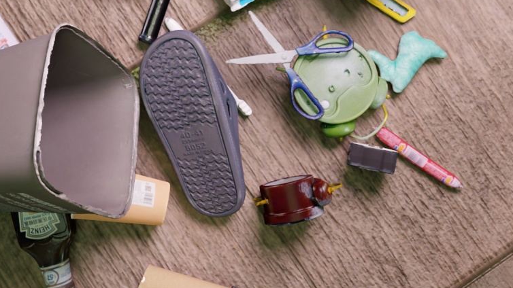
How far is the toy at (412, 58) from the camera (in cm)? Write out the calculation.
Opposite edges: (383, 79), (432, 40)
Physical size ≈ 8.8 cm
Apparent size = sqrt((432 - 383)^2 + (79 - 40)^2) = 63 px
Focal length ≈ 620 px
Distance = focal length * physical size / apparent size = 620 * 8.8 / 63 = 86.6 cm
